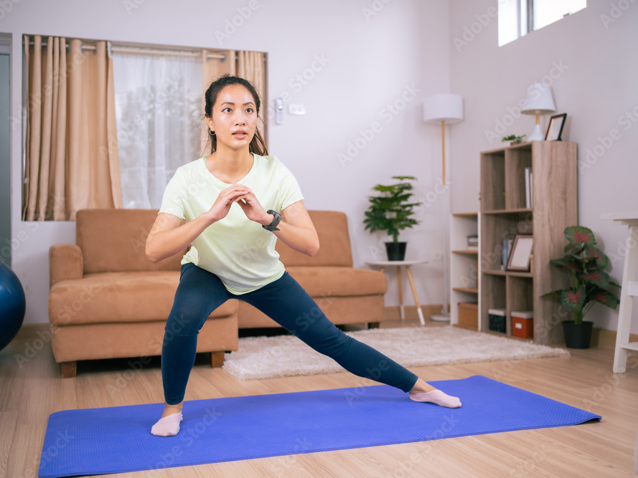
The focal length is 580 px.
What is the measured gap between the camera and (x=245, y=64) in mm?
4519

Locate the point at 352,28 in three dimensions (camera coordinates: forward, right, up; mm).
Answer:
(4804, 280, 1747)

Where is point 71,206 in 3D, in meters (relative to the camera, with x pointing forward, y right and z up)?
(4.11, -1.74, 0.23)

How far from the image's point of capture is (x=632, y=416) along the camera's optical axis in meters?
1.99

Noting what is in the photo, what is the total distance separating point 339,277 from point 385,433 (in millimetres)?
2075

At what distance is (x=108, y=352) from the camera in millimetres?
2774

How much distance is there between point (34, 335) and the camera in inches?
153

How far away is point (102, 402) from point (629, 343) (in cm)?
234

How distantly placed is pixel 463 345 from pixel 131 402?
1.94m

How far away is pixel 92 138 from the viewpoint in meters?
4.23

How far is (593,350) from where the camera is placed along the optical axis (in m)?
3.30

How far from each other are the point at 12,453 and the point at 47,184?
276 cm

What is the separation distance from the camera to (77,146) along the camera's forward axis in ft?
13.6

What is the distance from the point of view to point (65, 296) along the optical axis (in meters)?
2.66

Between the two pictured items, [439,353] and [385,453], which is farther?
[439,353]

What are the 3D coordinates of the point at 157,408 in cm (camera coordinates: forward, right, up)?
(213, -59, -62)

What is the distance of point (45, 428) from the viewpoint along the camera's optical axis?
193 centimetres

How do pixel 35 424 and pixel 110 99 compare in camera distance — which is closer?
pixel 35 424

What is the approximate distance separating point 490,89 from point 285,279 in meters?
3.21

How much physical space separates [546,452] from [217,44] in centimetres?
380

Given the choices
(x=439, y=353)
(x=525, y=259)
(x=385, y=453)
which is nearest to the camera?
(x=385, y=453)

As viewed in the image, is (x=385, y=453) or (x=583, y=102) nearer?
(x=385, y=453)

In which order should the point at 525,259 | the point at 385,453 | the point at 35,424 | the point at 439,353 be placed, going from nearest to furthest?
the point at 385,453 → the point at 35,424 → the point at 439,353 → the point at 525,259
